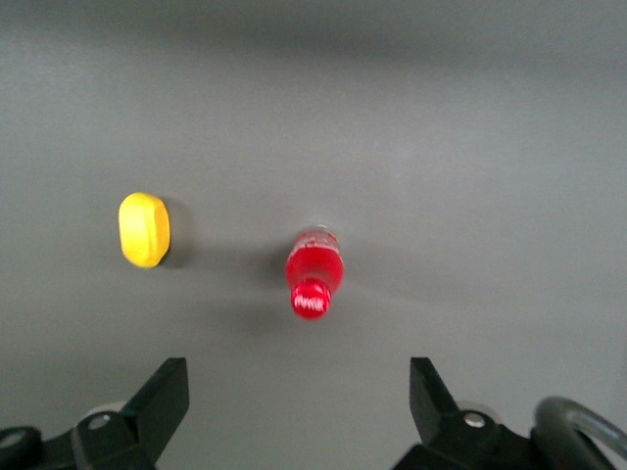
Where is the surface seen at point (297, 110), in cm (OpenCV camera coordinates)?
(-2.2, -13.5, 40.6)

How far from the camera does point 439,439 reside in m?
0.087

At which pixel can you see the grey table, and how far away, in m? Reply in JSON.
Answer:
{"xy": [470, 148], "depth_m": 0.411}

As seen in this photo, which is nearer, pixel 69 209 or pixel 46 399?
pixel 69 209

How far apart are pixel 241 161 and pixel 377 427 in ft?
1.193

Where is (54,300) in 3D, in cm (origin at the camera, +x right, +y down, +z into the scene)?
(-31.5, 7.7, 44.6)

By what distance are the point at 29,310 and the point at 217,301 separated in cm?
22.8

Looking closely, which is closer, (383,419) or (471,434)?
(471,434)

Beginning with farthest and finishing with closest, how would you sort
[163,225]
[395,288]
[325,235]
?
[395,288], [163,225], [325,235]

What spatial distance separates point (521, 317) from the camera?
443 mm

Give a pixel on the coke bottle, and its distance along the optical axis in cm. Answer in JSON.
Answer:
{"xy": [313, 272], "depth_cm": 27.2}

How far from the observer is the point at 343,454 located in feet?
1.565

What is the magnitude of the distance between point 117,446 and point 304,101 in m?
0.375

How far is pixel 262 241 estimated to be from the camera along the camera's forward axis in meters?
0.431

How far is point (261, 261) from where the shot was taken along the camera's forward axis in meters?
0.435

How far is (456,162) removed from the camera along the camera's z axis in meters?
0.413

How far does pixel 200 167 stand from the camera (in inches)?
16.43

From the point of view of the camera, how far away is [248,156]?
415 mm

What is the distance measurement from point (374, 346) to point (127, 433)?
1.266ft
